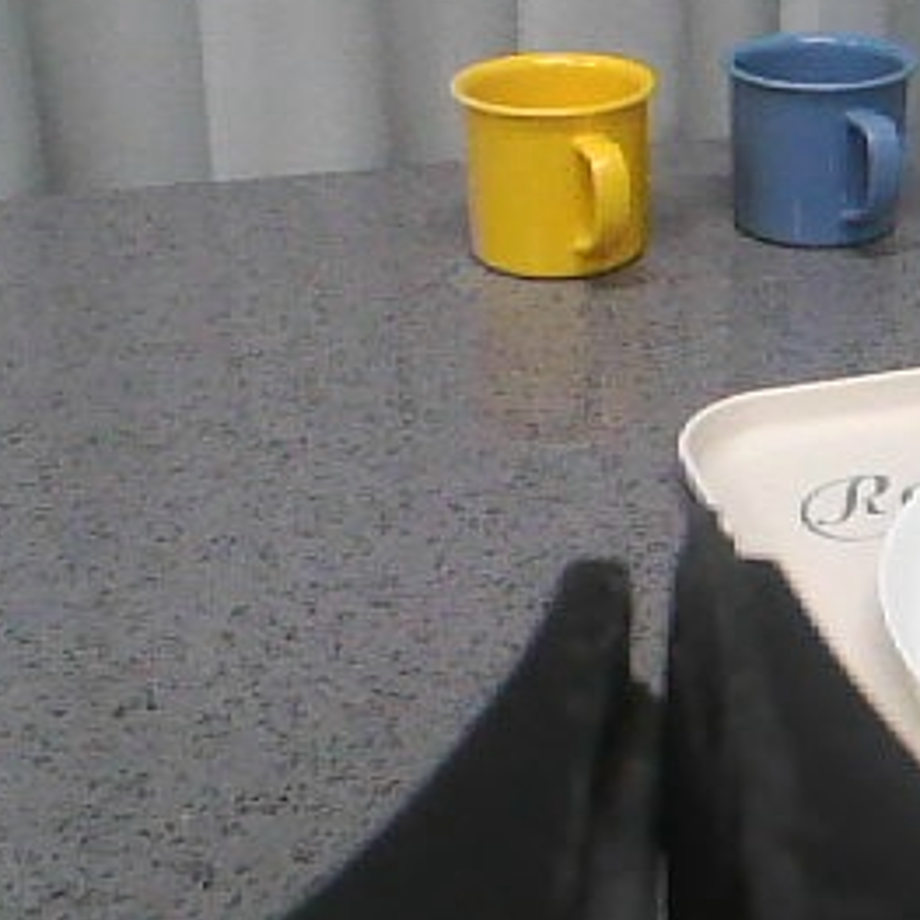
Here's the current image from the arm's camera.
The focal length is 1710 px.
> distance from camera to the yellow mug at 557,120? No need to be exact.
About 62 cm
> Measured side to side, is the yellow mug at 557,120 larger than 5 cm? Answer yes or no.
Yes
